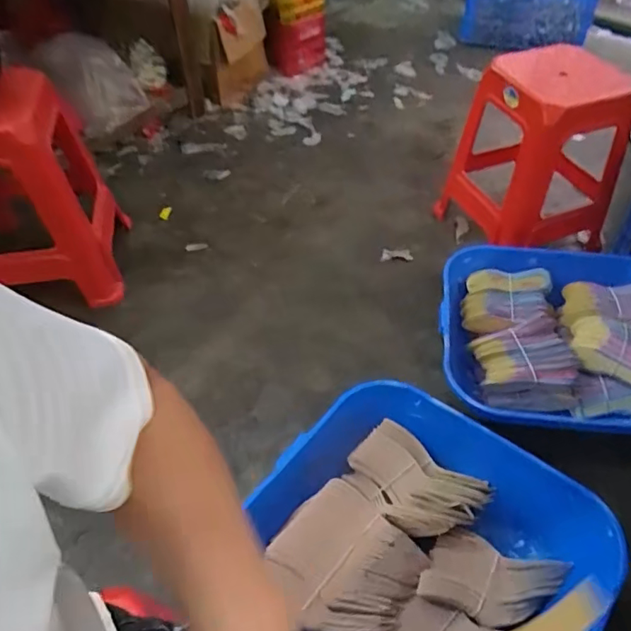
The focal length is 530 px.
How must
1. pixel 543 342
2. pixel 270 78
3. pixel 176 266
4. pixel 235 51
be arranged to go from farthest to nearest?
pixel 270 78, pixel 235 51, pixel 176 266, pixel 543 342

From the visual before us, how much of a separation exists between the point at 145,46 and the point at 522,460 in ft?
6.483

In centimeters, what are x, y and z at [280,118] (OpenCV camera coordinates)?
(-13.4, -80.4, 231.3)

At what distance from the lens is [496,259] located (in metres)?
1.388

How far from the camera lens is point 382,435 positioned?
1.087 meters

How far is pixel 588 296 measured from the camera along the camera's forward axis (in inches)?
50.53

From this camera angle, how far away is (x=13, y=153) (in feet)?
4.119

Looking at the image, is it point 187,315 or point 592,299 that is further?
point 187,315

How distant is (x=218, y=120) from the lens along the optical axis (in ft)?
7.573

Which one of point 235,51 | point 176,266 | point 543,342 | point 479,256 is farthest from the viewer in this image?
point 235,51

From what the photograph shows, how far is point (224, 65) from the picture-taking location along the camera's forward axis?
2.302m

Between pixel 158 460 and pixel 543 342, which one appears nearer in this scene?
pixel 158 460

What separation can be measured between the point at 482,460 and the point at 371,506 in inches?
10.07

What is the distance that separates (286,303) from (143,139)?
104.2 centimetres

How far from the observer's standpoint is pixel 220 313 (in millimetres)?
1596

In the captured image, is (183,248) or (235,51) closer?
(183,248)

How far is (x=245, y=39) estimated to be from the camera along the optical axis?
2222 millimetres

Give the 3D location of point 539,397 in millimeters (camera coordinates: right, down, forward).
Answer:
(530, 197, 1199)

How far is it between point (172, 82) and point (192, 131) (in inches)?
7.51

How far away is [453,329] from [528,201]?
1.483 feet

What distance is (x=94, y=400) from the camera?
260 mm

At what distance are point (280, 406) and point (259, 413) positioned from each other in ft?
0.205

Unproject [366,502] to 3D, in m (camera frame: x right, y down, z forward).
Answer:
(0.097, 0.356, 0.969)
